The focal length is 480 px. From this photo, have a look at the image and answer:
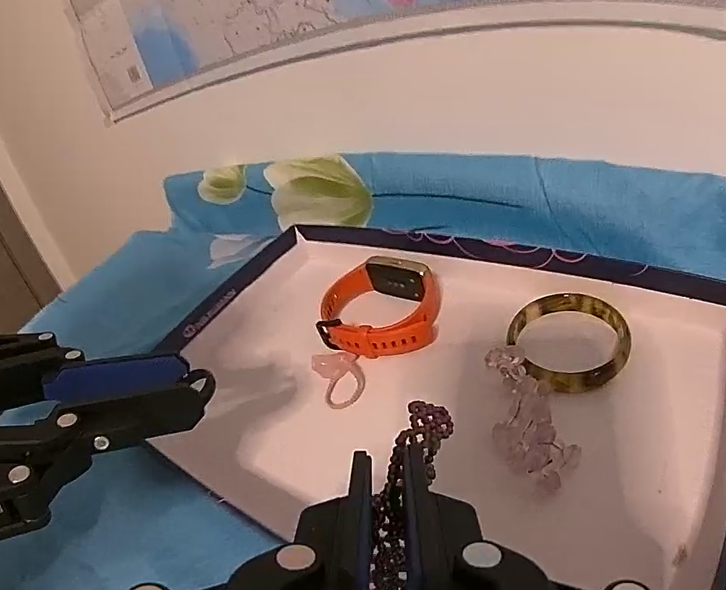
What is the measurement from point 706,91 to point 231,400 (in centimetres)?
33.0

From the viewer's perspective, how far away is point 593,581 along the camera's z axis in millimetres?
128

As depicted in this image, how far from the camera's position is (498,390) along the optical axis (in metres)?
0.209

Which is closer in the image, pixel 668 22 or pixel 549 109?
pixel 668 22

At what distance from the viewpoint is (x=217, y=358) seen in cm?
28.8

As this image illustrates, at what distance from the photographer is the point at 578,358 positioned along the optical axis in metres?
0.207

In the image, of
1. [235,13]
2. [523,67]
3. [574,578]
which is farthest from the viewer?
[235,13]

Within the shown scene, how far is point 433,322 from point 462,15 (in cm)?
20.3

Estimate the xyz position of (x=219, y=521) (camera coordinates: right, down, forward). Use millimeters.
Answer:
(-67, 102, 194)

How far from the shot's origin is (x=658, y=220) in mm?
250

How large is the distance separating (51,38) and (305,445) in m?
0.755

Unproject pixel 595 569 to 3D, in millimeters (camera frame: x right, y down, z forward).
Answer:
(81, 93, 131)

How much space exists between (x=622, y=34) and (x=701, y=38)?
0.159 ft

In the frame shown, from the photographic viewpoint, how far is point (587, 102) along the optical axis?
0.858 feet

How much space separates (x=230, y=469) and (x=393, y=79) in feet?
0.940

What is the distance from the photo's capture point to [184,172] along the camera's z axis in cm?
56.7

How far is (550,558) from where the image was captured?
14.1 cm

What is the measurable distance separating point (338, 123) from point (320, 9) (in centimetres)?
10.1

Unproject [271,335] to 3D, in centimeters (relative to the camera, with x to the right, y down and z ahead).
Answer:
(-5.7, 2.5, 29.2)

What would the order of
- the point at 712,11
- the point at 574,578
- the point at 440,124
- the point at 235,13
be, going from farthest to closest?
1. the point at 235,13
2. the point at 440,124
3. the point at 712,11
4. the point at 574,578

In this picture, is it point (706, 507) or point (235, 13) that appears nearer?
point (706, 507)

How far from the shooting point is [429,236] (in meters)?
0.280

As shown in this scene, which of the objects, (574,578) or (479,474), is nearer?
(574,578)
